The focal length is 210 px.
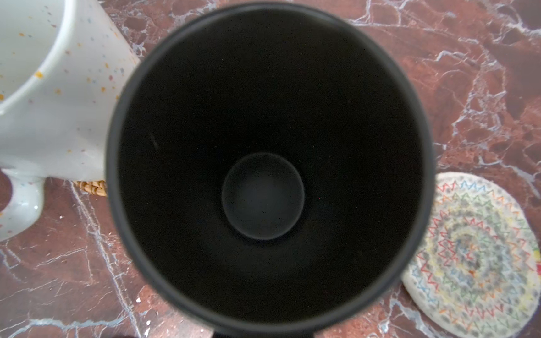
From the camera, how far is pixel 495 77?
0.201 m

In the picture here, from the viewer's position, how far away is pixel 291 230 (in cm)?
14.4

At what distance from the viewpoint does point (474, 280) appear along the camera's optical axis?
0.519ft

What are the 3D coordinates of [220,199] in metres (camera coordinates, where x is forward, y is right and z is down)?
(0.143, -0.034, 0.020)

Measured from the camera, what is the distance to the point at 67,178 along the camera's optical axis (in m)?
0.117

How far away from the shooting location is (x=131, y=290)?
146 mm

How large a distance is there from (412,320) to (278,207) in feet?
0.393

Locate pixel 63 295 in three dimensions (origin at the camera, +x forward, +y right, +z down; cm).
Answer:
(14.2, -14.6, 8.3)

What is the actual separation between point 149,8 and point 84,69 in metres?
0.161

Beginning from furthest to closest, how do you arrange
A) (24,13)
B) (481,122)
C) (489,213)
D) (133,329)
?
1. (481,122)
2. (489,213)
3. (133,329)
4. (24,13)

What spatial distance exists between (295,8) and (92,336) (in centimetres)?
21.3

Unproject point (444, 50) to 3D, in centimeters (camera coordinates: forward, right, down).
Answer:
(20.4, 15.8, -10.2)

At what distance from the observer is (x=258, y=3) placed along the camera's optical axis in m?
0.069

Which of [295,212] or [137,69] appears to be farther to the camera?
[295,212]

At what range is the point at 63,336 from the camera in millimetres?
137

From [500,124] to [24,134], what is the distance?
12.19 inches

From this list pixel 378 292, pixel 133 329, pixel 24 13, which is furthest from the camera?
pixel 133 329

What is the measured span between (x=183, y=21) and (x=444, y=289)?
290 mm

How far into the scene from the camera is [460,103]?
0.635 ft

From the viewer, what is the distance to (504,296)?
0.516 feet

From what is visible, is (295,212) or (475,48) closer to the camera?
(295,212)

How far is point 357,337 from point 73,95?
20.5 cm

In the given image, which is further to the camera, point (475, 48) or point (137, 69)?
point (475, 48)
